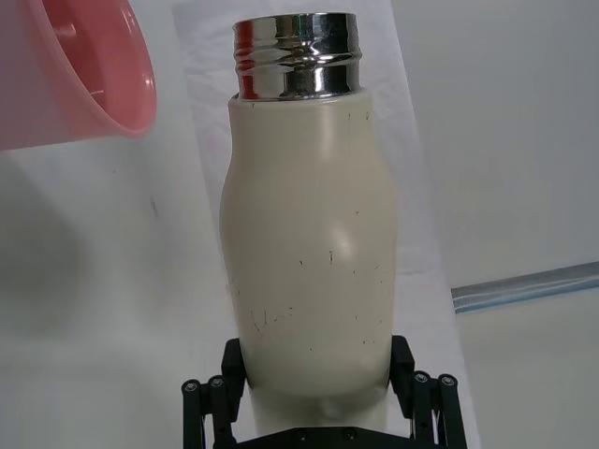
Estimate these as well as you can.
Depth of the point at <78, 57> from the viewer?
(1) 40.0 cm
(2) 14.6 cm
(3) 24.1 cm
(2)
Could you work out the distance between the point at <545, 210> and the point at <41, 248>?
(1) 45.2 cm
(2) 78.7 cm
(2)
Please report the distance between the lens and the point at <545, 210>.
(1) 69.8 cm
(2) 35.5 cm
(1)
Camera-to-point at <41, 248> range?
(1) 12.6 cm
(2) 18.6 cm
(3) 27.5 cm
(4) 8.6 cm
(2)
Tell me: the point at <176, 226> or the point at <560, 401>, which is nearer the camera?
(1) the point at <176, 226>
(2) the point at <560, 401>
(1)
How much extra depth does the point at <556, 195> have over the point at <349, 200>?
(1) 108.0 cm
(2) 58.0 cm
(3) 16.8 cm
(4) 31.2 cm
(2)
